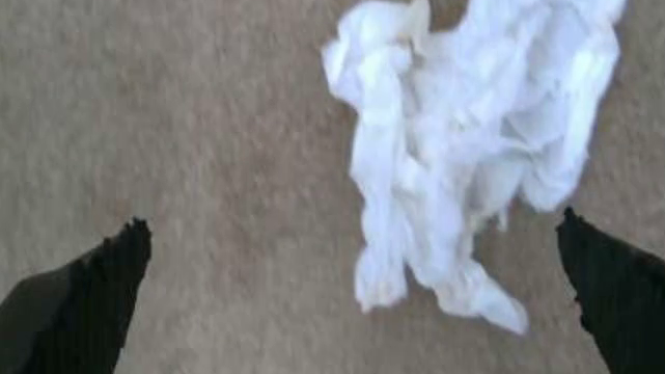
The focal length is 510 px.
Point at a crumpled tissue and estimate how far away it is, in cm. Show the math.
Position in the image: (471, 125)
Opposite edges: (324, 73), (586, 158)
Apparent span = √((586 − 324)² + (158 − 73)²) = 275 px
Actual span ≈ 8.2 cm
Distance from the camera = focal length × actual span / apparent span = 510 × 8.2 / 275 = 15.2 cm
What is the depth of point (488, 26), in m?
0.142
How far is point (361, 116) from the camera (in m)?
0.159
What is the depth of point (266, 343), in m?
0.194
